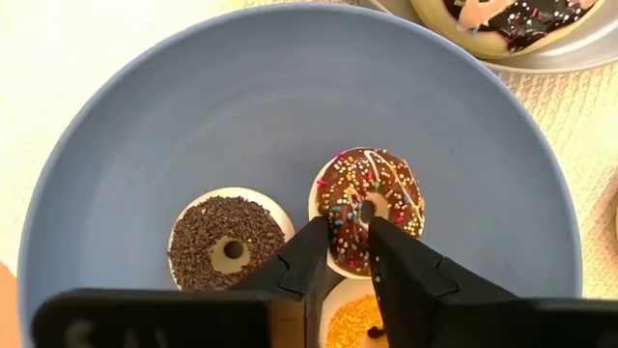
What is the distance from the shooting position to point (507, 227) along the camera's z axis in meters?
0.127

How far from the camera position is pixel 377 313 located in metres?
0.124

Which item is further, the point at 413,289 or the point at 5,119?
the point at 5,119

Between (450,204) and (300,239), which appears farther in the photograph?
(450,204)

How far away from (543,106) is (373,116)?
84 mm

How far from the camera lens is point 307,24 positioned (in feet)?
0.352

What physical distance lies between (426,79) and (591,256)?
0.392 ft

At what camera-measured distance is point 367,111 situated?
126 mm

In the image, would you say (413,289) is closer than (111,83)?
Yes

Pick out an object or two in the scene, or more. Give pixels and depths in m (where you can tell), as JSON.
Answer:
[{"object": "dark mini ring", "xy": [227, 241]}, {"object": "blue plate", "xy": [241, 97], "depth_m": 0.119}]

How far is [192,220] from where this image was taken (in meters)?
0.112

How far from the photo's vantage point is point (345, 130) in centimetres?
12.7

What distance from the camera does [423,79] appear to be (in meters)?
0.118

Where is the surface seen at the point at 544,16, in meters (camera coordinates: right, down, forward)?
(0.083, -0.057, 0.110)

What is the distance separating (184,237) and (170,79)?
55 millimetres

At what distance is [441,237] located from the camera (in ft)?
0.430

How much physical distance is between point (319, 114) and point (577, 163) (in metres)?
0.124

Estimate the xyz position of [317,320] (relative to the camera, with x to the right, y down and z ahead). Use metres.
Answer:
(0.001, 0.031, 0.068)
